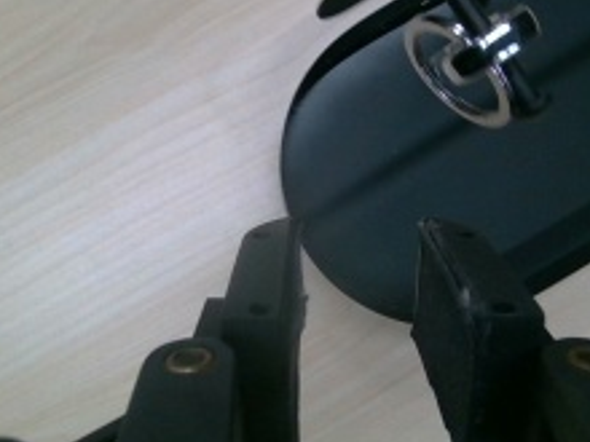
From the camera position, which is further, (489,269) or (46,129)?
(46,129)

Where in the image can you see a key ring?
[465, 68]

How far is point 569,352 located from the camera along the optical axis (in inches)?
2.87

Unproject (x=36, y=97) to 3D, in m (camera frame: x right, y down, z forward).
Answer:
(-0.131, -0.062, 0.296)

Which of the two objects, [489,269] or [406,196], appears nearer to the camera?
[489,269]

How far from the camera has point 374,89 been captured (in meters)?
0.297

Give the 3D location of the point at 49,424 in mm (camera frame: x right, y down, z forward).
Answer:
(-123, 103, 292)

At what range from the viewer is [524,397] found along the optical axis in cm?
7.8

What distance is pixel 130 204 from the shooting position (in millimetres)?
296

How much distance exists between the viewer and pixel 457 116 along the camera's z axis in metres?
0.298

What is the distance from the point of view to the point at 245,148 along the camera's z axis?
0.298 m

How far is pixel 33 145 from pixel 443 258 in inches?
10.23

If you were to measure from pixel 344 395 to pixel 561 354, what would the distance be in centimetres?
23.4

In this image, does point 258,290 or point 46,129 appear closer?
point 258,290

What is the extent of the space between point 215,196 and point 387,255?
0.092 metres

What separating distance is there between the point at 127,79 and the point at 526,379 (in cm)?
26.6

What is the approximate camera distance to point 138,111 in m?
0.297

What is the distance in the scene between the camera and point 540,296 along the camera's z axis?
0.979 ft
